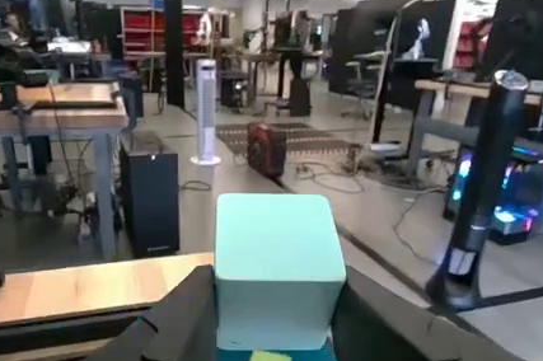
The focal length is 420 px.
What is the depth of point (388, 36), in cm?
358.9
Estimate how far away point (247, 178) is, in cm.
357.3
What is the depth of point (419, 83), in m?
3.249
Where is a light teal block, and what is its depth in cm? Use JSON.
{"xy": [277, 249], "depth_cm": 9.9}
